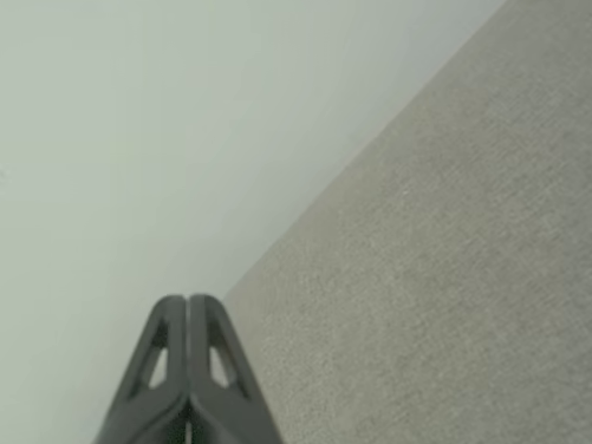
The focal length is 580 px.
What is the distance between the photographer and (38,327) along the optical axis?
759 mm

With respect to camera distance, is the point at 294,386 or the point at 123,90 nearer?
the point at 294,386

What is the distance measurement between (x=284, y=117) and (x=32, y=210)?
316 millimetres

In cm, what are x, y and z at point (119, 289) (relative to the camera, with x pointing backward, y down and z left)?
(-72.8, 8.7, 22.8)

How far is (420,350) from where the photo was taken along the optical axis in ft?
0.90

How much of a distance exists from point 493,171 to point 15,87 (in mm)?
490

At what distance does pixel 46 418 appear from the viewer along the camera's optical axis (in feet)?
2.82

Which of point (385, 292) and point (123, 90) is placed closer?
point (385, 292)

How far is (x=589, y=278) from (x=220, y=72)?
1.445ft

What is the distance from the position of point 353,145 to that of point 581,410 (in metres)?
0.46

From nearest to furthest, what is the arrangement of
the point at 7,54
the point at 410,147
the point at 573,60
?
the point at 573,60
the point at 410,147
the point at 7,54

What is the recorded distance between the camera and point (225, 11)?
564mm

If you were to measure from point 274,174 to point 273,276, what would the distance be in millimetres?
223

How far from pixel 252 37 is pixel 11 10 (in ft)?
0.78

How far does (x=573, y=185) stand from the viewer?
0.26 meters

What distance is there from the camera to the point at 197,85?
597 mm

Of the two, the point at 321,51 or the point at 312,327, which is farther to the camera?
the point at 321,51

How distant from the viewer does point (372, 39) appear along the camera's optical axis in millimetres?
587

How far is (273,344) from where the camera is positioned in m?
0.39

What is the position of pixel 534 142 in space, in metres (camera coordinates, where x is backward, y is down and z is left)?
(-0.295, -0.036, -0.107)

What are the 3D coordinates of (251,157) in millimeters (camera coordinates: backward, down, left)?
(-643, -70, 50)

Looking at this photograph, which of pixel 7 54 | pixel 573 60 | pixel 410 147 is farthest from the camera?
pixel 7 54

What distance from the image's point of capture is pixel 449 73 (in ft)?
1.33
